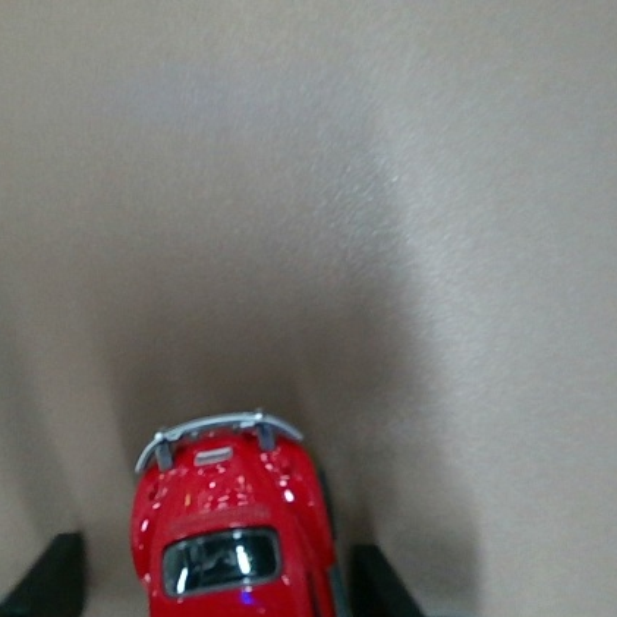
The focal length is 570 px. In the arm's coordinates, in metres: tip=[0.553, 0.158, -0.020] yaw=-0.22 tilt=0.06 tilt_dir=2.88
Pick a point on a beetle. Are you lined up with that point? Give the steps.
Beetle: pixel (235, 586)
Going straight down, the gripper lands at: (222, 560)
Gap right in the image ≈ 0.009 m
Gap up in the image ≈ 0.024 m (as if seen from straight overhead; perspective puts the point's pixel below the landing spot)
Image right, in the arm's axes = (cos(yaw), sin(yaw)) = (cos(-0.22), sin(-0.22)) = (0.976, -0.218)
Image up, in the arm's axes = (-sin(yaw), cos(yaw)) = (0.218, 0.976)
Move = gap right × image right + gap up × image up = 0.009 × (0.976, -0.218) + 0.024 × (0.218, 0.976) = (0.014, 0.021) m
Goal = tip + move = (0.553, 0.158) + (0.014, 0.021) = (0.567, 0.179) m
Distance to move = √(0.014² + 0.021²) = 0.025 m
Lined up (within 0.02 m)? 0.025 ≥ 0.02, so no
